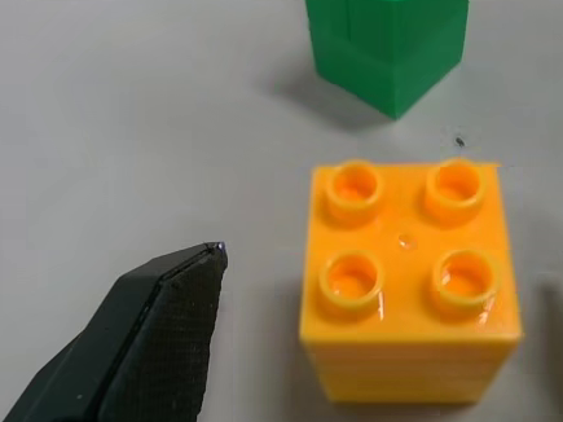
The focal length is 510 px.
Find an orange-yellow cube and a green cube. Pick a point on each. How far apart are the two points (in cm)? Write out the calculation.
Orange-yellow cube: pixel (409, 300), depth ~ 7.7 cm
Green cube: pixel (388, 9), depth ~ 11.2 cm
Gap across the image ~ 5.9 cm
Depth gap = 11.2 - 7.7 = 3.5 cm
Distance = sqrt(gap across the image**2 + depth gap**2) = sqrt(5.9**2 + 3.5**2) = 6.9 cm
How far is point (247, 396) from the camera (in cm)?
9.7
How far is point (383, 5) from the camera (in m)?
0.112
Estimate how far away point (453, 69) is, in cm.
14.7
